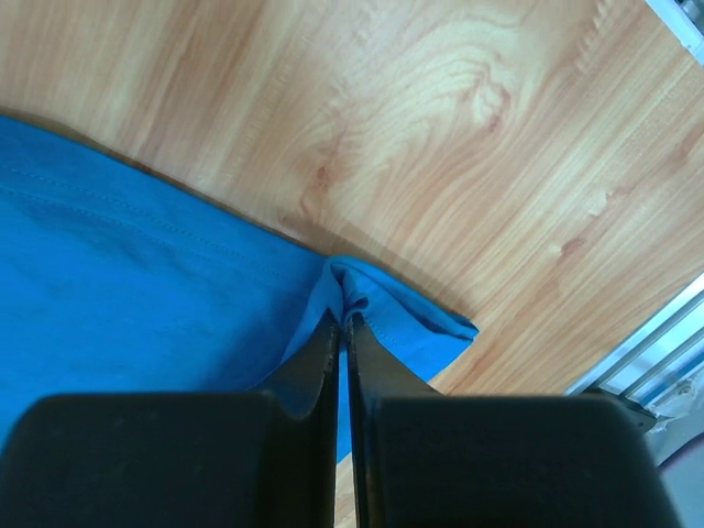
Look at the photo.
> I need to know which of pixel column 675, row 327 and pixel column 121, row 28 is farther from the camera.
pixel column 675, row 327
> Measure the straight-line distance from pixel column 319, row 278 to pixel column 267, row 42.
8.6 centimeters
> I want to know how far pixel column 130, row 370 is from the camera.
18.3 centimeters
